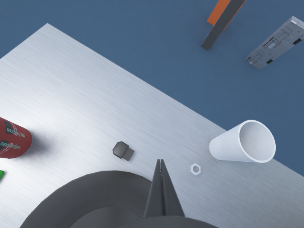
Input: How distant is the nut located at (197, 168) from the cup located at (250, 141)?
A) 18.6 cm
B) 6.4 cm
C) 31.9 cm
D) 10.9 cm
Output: D) 10.9 cm
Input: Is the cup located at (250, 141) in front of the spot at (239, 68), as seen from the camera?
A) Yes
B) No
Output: A) Yes
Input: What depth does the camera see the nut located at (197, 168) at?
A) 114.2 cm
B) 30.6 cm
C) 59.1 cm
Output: B) 30.6 cm
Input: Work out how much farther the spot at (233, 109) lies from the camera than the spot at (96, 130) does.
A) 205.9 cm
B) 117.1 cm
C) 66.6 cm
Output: B) 117.1 cm
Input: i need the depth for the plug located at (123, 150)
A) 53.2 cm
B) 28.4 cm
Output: B) 28.4 cm
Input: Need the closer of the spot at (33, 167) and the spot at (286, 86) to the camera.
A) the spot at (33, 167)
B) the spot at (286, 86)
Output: A) the spot at (33, 167)
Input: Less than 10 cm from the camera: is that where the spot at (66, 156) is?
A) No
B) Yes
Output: A) No
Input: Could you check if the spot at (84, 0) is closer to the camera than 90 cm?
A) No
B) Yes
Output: A) No
